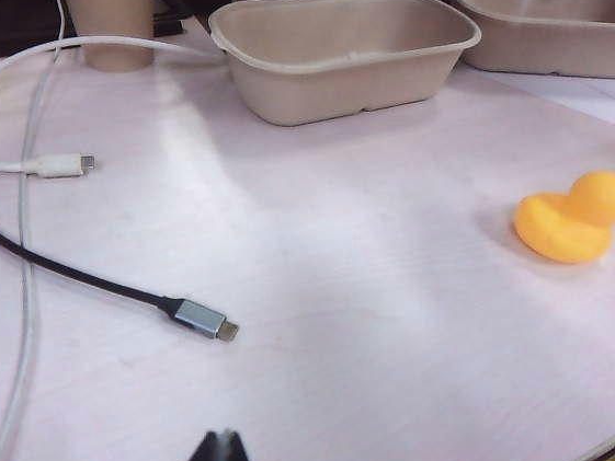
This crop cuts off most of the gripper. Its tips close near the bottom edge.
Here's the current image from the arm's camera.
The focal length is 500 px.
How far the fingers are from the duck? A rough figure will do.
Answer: Estimated at 22 cm.
